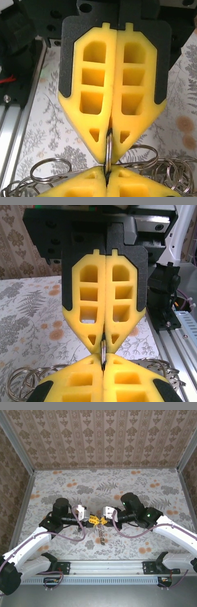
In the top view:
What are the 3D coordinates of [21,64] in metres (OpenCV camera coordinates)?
(-0.158, -0.070, 0.387)

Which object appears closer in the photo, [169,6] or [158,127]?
[169,6]

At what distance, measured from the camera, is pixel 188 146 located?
14.19 inches

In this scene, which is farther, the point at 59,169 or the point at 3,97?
the point at 3,97

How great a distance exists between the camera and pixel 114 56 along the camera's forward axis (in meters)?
0.09

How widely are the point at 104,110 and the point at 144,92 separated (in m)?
0.02

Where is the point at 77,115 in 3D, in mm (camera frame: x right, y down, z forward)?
(-10, 8, 86)

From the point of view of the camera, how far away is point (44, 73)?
437mm

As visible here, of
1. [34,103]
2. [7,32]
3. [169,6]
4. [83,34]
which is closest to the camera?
[83,34]

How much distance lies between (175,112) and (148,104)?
0.35m

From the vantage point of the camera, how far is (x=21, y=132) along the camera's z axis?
351mm

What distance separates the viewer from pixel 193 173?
1.083 feet

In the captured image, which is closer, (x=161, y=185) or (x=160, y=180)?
(x=161, y=185)

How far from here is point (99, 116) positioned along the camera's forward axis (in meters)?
0.09

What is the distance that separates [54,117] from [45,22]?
27.6cm

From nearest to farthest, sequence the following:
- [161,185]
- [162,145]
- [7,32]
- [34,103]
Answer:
[161,185] → [7,32] → [162,145] → [34,103]

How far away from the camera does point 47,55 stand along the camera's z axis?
0.47 m

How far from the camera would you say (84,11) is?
0.322 ft

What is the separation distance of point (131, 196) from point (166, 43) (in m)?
0.07

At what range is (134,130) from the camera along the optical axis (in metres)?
0.09

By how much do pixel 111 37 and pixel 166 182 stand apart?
0.29 m

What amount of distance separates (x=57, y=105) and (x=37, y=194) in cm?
17.0

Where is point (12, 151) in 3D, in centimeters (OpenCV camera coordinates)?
(-15.2, 9.3, 32.9)
